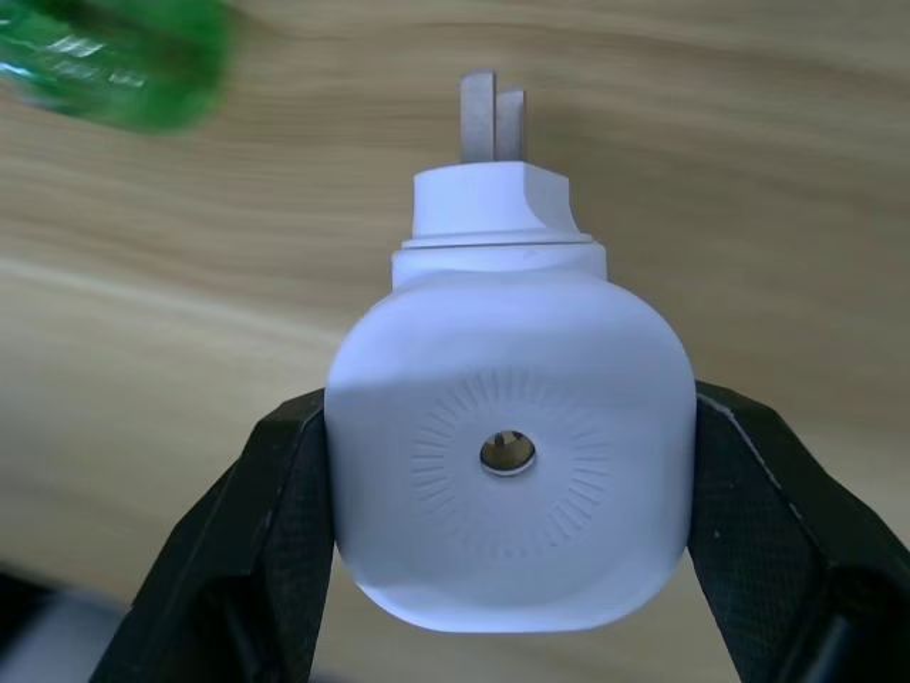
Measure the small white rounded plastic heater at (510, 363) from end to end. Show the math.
Actual size ≈ 8.6 cm
Edge pixels: (510, 91), (510, 631)
Size in the image = 631 − 91 = 540 px
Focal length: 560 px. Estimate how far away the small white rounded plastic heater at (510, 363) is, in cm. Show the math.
Depth = focal length × actual size / size in the image = 560 × 8.6 / 540 = 8.9 cm
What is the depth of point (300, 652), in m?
0.072
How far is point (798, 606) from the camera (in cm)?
6.2
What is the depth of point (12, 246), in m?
0.150
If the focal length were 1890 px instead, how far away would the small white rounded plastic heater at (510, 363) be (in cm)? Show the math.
Depth = focal length × actual size / size in the image = 1890 × 8.6 / 540 = 30.1 cm
